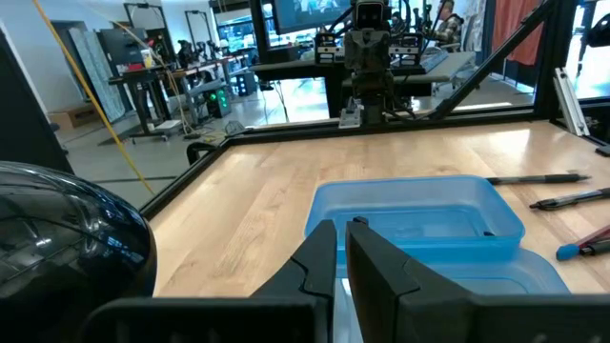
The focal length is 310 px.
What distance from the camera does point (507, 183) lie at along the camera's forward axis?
0.441 meters

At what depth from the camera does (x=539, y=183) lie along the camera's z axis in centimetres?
42.7

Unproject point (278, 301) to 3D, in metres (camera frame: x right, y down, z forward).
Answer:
(-0.003, 0.015, 0.036)

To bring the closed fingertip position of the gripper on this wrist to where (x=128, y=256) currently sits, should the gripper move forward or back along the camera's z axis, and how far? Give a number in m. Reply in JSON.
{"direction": "forward", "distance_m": 0.032}

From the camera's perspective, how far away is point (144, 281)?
0.142 meters

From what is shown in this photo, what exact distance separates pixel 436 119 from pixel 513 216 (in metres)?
0.441

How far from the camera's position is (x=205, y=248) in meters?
0.410

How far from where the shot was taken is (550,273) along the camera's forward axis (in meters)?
0.258

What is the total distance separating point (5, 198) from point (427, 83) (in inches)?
39.72

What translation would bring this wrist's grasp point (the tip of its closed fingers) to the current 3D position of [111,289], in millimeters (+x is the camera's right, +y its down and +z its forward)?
(-94, 29, 20)

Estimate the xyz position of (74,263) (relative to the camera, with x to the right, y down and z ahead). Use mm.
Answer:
(-97, 37, 127)

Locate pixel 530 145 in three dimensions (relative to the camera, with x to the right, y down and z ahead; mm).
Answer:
(396, -53, 543)

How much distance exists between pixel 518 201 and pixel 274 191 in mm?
359

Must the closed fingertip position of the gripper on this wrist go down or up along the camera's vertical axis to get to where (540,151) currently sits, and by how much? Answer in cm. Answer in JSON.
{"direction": "up", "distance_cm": 5.8}

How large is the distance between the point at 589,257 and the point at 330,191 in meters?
0.279

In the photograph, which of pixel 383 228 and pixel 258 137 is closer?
pixel 383 228

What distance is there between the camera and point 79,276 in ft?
0.411

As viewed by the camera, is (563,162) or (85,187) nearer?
(85,187)

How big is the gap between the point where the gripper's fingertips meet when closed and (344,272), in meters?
0.221

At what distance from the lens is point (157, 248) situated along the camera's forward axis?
0.430m

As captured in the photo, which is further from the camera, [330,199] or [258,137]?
[258,137]

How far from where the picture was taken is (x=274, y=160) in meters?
0.681

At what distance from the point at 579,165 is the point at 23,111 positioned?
2.568 m

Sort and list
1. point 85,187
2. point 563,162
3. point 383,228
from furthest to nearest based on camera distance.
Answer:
point 563,162 > point 383,228 > point 85,187

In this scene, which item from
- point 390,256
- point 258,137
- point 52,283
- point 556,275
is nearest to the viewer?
point 390,256

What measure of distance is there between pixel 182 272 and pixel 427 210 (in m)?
0.321

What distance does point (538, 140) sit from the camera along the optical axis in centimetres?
55.4
